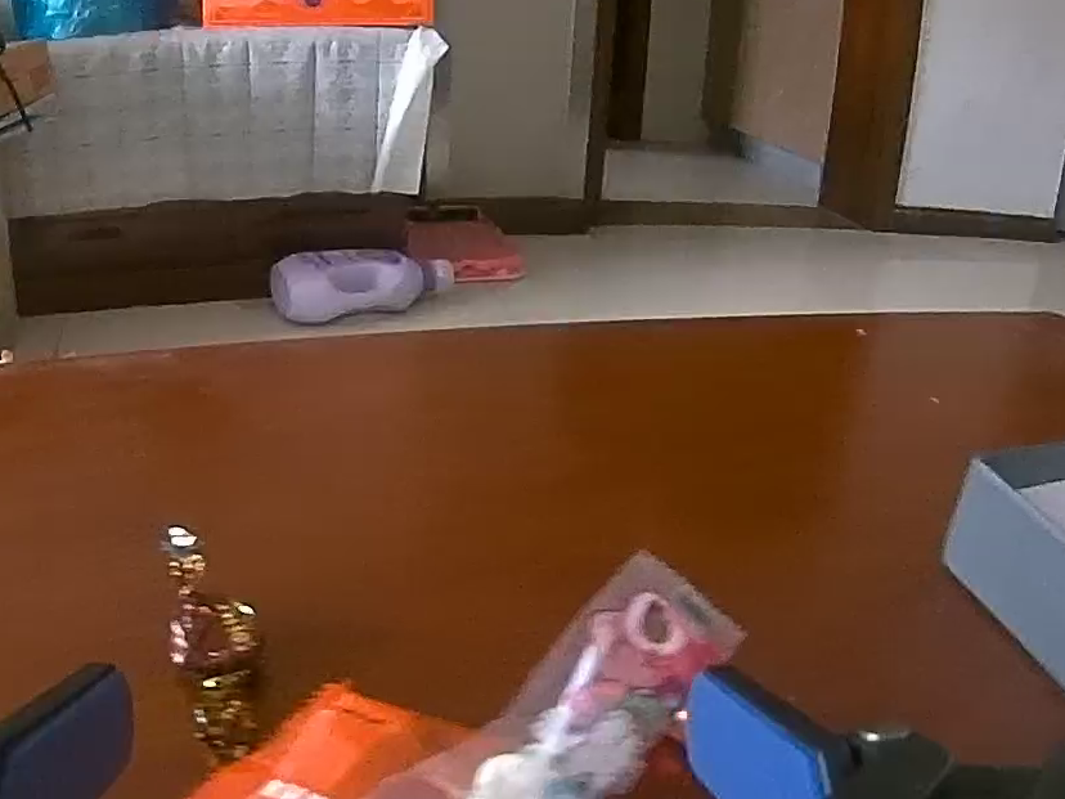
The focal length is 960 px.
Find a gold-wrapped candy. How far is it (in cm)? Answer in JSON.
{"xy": [215, 655], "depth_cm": 24.7}
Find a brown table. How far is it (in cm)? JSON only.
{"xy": [512, 462], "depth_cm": 36.3}
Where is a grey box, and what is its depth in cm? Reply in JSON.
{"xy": [1028, 539], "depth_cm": 25.5}
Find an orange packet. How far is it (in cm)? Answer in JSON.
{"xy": [306, 785], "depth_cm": 20.0}
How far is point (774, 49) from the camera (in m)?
3.10
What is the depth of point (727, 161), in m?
3.32
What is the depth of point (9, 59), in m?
1.34
